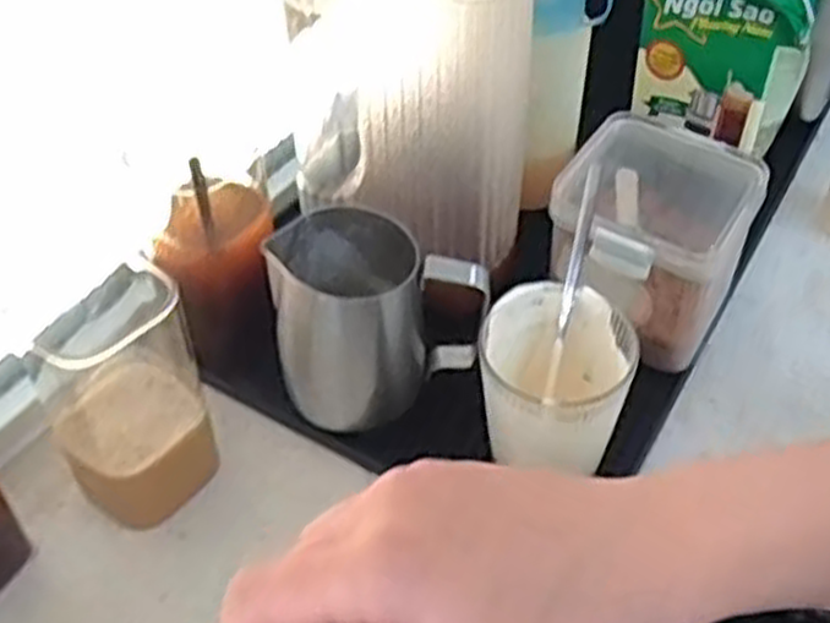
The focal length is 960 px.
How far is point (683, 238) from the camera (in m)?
0.541
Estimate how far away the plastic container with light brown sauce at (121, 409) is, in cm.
47.8
